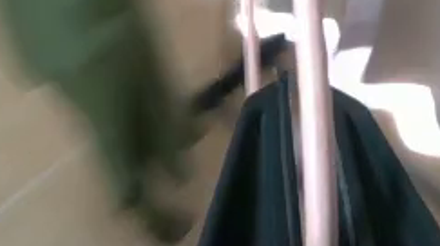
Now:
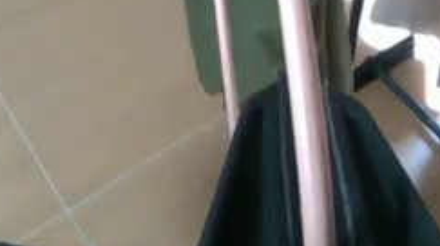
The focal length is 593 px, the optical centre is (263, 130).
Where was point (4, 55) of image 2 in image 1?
out of view
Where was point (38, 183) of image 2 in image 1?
out of view
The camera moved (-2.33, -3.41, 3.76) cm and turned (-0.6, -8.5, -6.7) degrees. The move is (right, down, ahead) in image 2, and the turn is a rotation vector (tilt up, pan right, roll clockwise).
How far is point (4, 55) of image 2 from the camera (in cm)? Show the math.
Match in image 1: out of view, so can't triangulate
Depth by eye ≈ 136.0 cm
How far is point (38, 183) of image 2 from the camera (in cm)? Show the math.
Match in image 1: out of view, so can't triangulate
Depth by eye ≈ 118.6 cm
